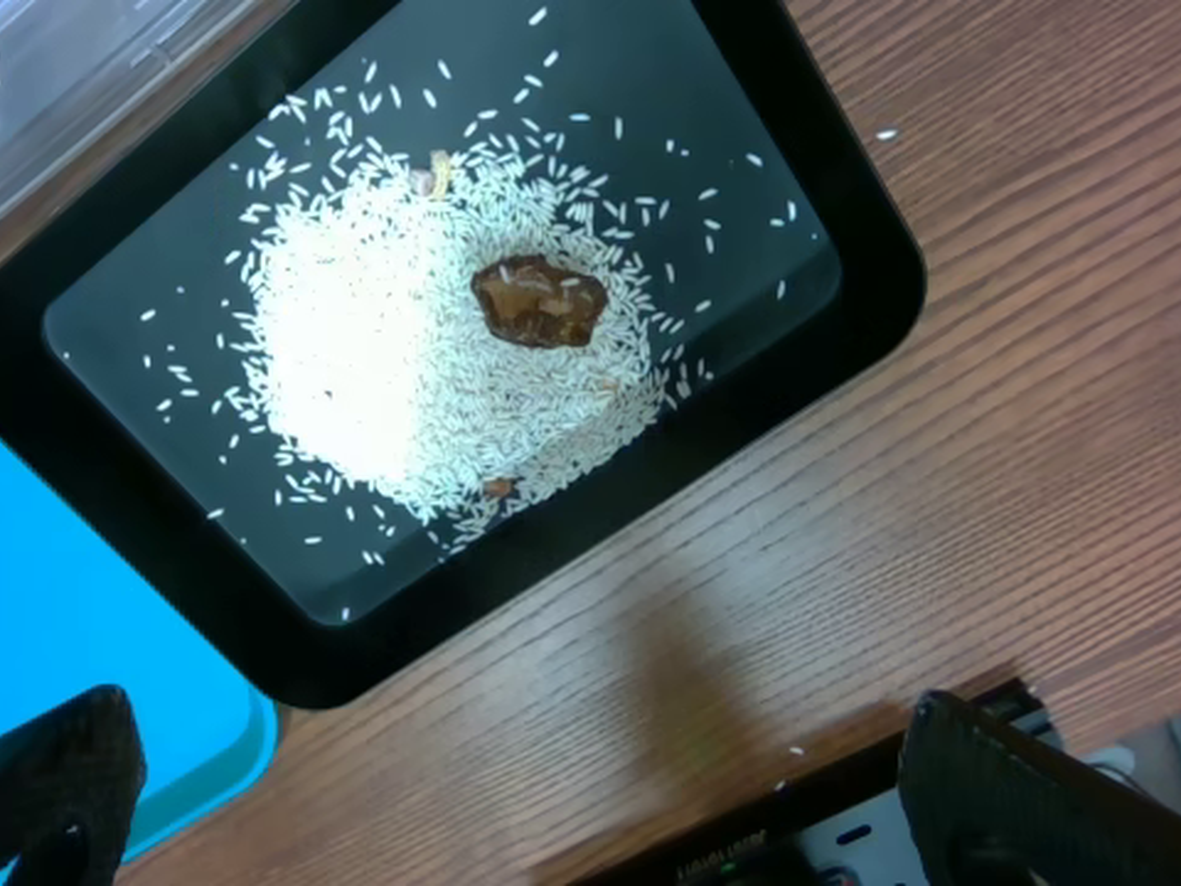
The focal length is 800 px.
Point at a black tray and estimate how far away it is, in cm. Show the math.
Pixel: (818, 235)
Edge pixels: (80, 514), (800, 41)
Apparent size = sqrt((800 - 80)^2 + (514 - 41)^2) = 861 px
True size ≈ 27.7 cm
Distance = focal length * true size / apparent size = 800 * 27.7 / 861 = 25.7 cm
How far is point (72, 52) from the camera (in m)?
0.242
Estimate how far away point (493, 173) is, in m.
0.269
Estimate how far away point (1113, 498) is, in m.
0.319
